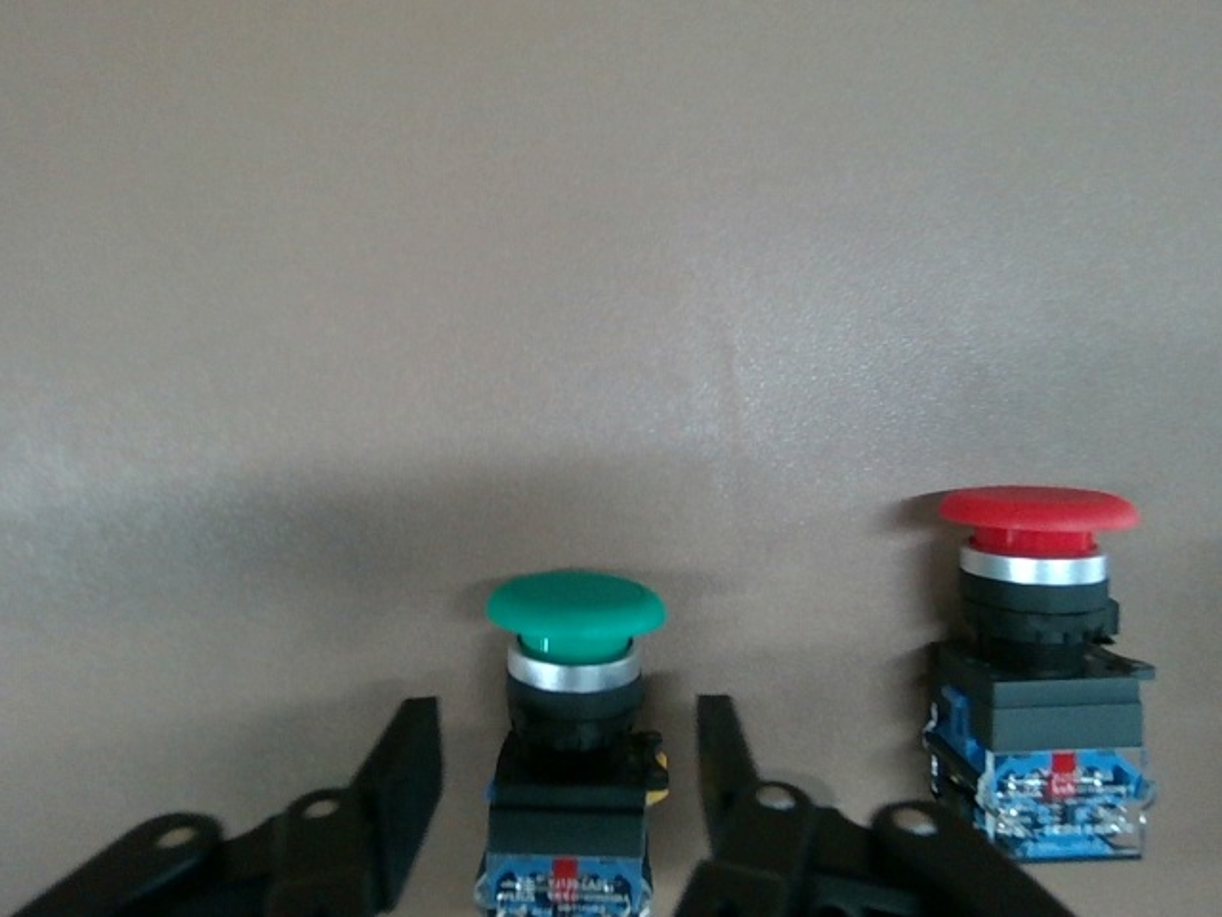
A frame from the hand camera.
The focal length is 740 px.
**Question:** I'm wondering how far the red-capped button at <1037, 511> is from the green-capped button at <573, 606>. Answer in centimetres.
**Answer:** ~10.0 cm

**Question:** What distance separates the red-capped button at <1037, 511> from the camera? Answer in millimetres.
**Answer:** ~155 mm

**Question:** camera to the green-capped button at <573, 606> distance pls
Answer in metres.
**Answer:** ~0.156 m

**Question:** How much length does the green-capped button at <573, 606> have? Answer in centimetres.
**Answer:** ~3.8 cm

